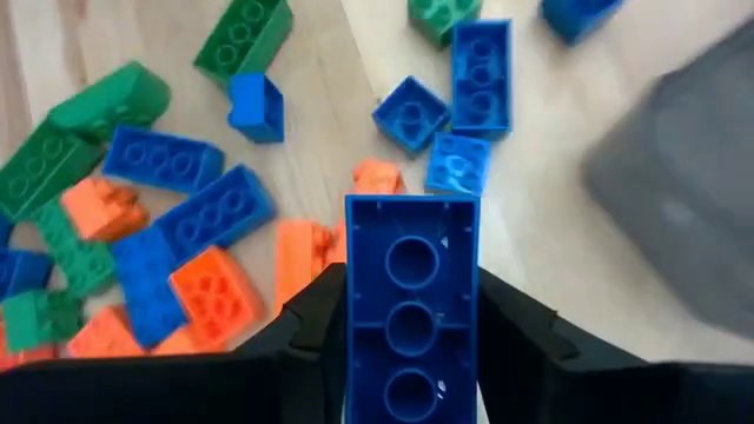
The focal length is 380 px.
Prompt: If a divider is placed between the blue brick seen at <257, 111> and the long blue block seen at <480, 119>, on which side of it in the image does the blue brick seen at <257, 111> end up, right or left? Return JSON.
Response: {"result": "left"}

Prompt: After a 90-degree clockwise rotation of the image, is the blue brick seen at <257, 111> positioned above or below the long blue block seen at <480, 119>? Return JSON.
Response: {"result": "above"}

